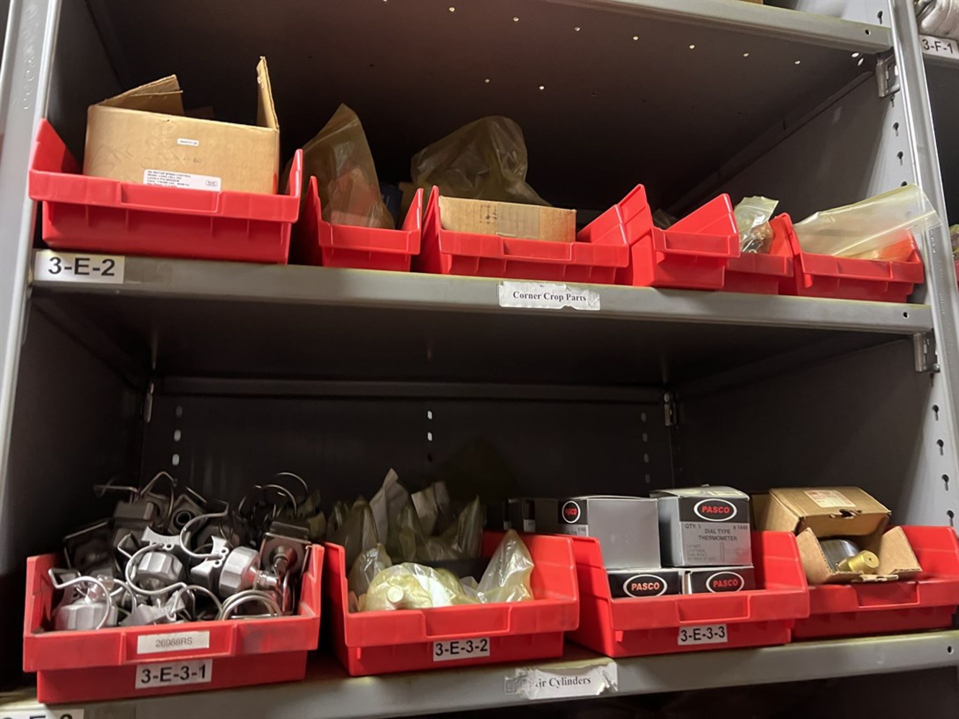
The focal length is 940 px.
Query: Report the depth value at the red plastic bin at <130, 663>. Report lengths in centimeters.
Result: 82.9 centimeters
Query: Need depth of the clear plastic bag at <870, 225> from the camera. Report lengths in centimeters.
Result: 114.9 centimeters
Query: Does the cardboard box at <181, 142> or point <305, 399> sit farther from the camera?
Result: Point <305, 399>
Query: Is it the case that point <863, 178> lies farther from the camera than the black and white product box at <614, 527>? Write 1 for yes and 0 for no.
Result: 1
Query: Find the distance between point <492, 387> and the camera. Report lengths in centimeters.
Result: 156.5 centimeters
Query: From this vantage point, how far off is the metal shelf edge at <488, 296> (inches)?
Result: 39.3 inches
